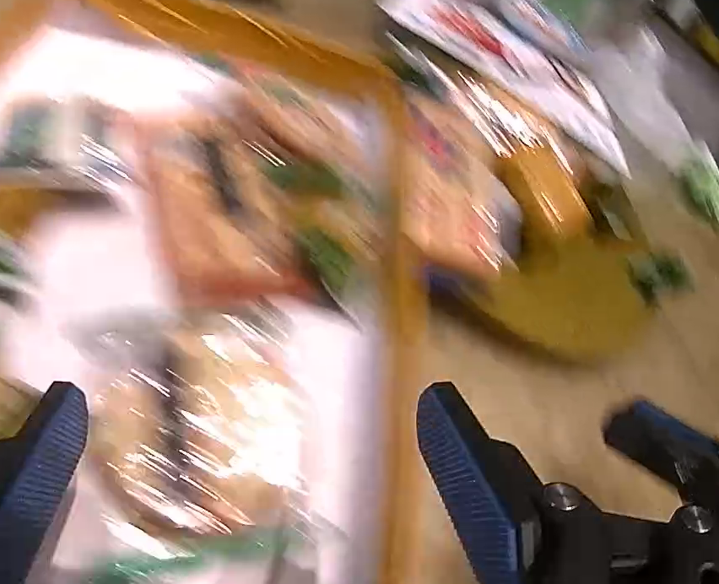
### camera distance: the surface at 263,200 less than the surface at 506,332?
Yes.

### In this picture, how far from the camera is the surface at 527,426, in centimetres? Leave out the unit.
29.3

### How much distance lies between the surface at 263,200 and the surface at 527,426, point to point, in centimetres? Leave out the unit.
20.0

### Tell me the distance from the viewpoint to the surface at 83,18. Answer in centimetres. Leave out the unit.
25.6

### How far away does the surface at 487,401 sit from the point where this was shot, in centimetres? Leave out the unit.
29.0

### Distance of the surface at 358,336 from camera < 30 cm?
Yes.

